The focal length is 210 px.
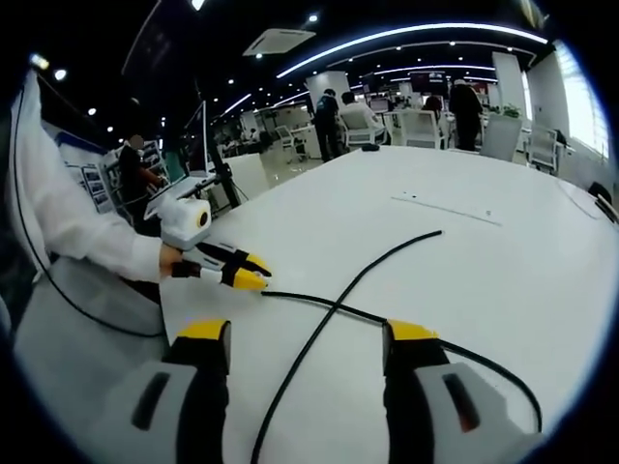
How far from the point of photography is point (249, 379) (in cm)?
19.1

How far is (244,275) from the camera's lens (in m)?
0.277

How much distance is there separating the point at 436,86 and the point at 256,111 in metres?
4.988

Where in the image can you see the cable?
(389, 253)

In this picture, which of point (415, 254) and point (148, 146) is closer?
point (415, 254)

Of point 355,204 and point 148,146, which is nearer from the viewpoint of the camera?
point 355,204

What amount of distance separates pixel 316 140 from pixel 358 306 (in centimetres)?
435.1

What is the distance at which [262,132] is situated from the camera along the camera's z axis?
5465 mm

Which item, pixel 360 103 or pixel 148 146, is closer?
pixel 360 103

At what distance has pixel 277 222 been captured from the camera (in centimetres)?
51.3

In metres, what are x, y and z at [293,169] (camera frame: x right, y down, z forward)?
(-0.329, -1.349, 4.155)

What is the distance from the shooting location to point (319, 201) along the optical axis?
0.561m

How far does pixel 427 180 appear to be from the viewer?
0.522 meters

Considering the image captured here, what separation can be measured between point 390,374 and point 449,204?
456 mm

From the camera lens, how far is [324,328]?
237 mm

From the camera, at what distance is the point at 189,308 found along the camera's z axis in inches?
12.39

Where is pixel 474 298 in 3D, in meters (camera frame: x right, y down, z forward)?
(0.221, 0.087, 0.196)

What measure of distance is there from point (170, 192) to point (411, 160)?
0.930 metres
